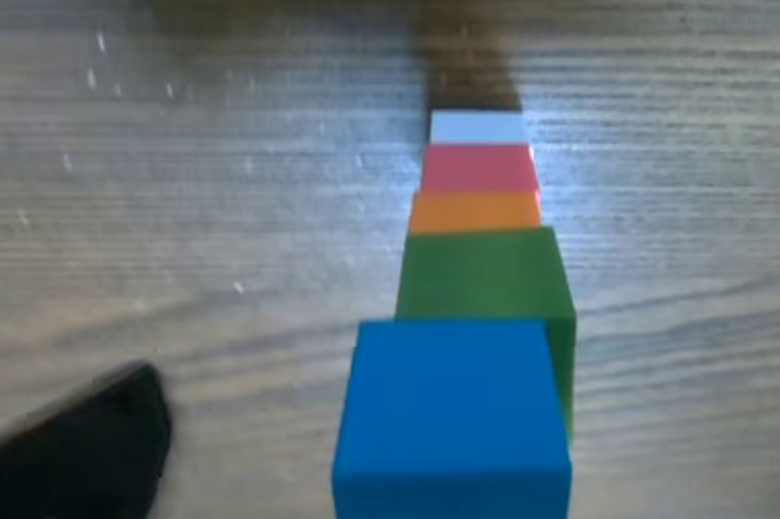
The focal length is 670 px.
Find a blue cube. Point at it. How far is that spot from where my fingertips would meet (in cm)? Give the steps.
Where the fingertips would meet: at (485, 404), depth ≈ 9.9 cm
Blue cube: at (452, 470), depth ≈ 7.1 cm
Forward = object depth − fingertip depth = 7.1 − 9.9 = -2.8 cm
Right of the fingertips ≈ -0.4 cm
Down from the fingertips ≈ -0.2 cm
Total distance = √(forward² + right² + down²) = √((-2.8)² + (-0.4)² + (-0.2)²) = 2.8 cm
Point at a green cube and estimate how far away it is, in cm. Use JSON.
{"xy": [475, 273], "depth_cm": 10.8}
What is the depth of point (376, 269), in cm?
20.9
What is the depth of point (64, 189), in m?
0.193
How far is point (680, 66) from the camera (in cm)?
18.5
